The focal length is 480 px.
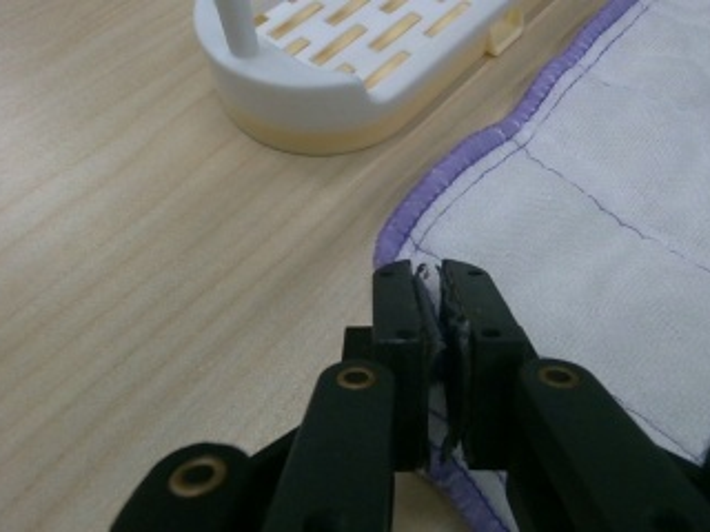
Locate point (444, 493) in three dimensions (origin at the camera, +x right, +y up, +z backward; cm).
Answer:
(1.6, -4.0, -8.4)

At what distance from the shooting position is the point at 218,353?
115 millimetres

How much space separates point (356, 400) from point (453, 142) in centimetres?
10.0

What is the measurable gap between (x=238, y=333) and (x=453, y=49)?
4.04 inches

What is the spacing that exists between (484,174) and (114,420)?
11.2 cm

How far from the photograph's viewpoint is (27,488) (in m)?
0.103

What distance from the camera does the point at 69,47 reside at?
166mm

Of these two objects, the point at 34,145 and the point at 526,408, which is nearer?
the point at 526,408

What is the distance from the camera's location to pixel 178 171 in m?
0.141

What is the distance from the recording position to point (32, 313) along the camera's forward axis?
0.399 feet

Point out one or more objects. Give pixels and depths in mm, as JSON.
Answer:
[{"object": "cloth", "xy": [697, 222], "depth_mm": 126}]

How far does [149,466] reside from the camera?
0.104 meters

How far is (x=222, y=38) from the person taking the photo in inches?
4.97

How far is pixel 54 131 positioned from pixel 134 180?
3.3 centimetres

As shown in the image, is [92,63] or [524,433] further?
[92,63]

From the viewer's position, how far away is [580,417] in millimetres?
56

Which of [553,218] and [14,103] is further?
[14,103]

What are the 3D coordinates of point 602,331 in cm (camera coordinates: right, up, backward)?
(6.0, -1.6, -11.3)
